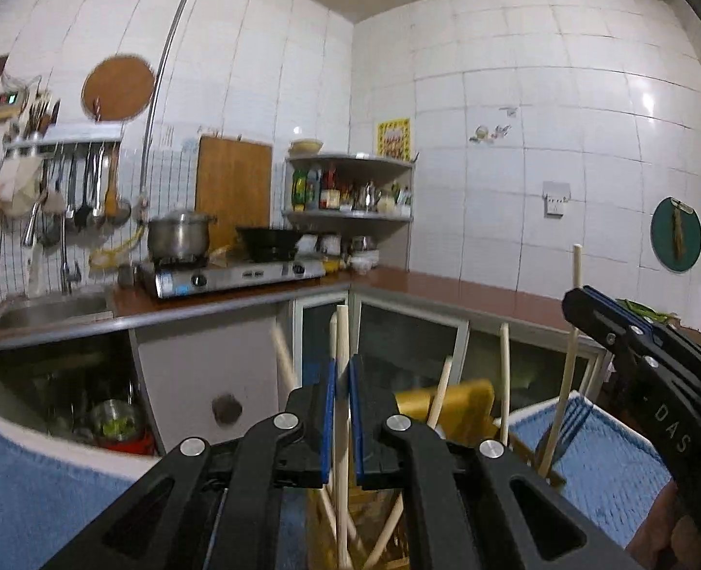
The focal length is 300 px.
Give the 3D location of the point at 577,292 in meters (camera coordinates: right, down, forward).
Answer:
(0.112, 0.003, 0.117)

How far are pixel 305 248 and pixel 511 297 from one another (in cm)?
108.9

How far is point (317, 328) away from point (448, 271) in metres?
0.823

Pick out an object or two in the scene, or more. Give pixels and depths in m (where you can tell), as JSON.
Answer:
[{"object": "holder", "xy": [443, 409], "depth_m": 0.166}, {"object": "fork", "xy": [567, 426], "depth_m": 0.336}, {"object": "blue mat", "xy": [40, 491]}]

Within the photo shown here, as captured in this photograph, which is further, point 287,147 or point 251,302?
point 287,147

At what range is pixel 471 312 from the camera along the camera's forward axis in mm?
956

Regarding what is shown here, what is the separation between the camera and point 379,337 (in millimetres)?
1274

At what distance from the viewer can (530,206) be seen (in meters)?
1.255

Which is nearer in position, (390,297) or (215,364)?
(215,364)

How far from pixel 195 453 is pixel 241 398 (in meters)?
1.152

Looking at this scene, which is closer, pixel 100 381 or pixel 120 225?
pixel 100 381

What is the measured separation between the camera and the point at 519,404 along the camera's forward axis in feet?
2.958

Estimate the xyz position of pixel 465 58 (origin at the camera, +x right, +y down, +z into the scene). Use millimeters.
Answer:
(690, -1334, 1301)

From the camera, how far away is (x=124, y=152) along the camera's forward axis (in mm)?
933

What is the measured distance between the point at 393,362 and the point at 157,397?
0.934 metres

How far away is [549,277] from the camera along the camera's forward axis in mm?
1232

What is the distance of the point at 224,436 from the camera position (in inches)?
40.08

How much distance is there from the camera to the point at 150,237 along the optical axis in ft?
2.884
